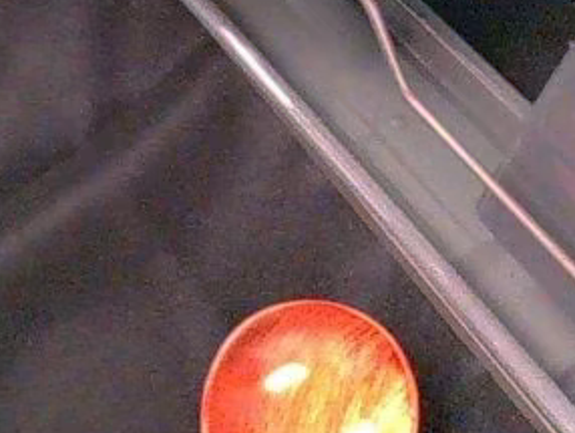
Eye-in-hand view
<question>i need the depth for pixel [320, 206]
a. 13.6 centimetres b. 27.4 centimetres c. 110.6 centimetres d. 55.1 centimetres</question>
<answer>b. 27.4 centimetres</answer>
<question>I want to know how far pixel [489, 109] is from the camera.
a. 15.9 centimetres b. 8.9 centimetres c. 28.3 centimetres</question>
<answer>c. 28.3 centimetres</answer>
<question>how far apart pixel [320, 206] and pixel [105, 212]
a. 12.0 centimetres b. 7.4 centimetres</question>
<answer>b. 7.4 centimetres</answer>
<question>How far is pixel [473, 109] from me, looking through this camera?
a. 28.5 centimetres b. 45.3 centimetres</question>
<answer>a. 28.5 centimetres</answer>
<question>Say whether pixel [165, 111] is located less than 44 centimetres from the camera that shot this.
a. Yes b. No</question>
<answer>a. Yes</answer>
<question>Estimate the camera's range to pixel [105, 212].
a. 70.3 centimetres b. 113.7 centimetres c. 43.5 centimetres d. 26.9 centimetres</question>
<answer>d. 26.9 centimetres</answer>
